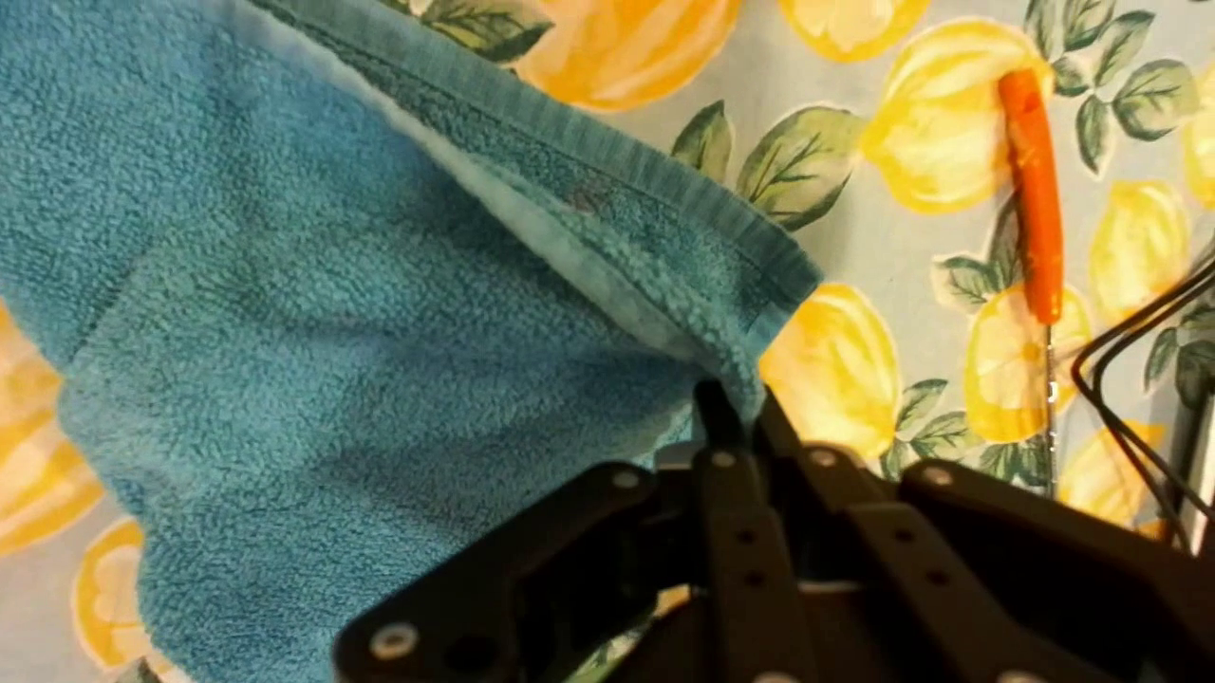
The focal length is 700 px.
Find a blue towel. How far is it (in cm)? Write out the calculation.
Location: (332, 398)
Endpoints: (33, 341), (770, 341)
Apparent size = 770 - 33 = 737 px
Actual size: about 21.1 cm
Distance from the camera = focal length * actual size / apparent size = 700 * 21.1 / 737 = 20.0 cm
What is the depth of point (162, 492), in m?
0.181
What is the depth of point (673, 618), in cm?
9.2
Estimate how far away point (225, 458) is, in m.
0.183
